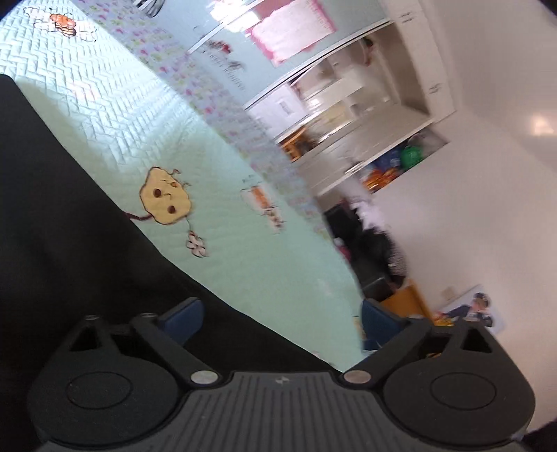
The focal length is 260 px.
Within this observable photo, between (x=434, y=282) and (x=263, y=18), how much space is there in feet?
8.010

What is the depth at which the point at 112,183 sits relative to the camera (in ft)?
0.646

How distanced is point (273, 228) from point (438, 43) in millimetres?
2765

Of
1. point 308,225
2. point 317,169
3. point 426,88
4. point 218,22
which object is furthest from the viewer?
point 317,169

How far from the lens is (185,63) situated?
0.737m

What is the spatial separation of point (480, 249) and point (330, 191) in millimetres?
1548

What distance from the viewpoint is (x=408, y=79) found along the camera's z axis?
219.7 cm

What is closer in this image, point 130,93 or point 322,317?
point 130,93

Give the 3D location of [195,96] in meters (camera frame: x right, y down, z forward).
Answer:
(-0.240, -0.400, 0.616)

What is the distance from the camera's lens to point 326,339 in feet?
1.357

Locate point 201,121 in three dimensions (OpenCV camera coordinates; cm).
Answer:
(-17.6, -25.7, 50.6)

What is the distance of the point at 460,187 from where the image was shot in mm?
1930

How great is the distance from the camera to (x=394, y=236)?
84.65 inches

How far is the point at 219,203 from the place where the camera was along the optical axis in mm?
370

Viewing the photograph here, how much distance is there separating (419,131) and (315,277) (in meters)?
2.799

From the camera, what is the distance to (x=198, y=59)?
5.267ft

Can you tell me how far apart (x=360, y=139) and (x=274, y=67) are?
1.351 meters

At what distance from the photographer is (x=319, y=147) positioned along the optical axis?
3153 millimetres

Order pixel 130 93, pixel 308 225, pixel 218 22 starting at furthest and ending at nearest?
pixel 218 22
pixel 308 225
pixel 130 93

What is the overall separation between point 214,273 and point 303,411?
0.743 feet

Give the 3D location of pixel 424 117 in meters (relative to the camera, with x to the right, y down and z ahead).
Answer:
(1.533, -1.326, 2.283)

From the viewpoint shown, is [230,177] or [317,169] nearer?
[230,177]

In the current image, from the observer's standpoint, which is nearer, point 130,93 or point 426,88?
point 130,93
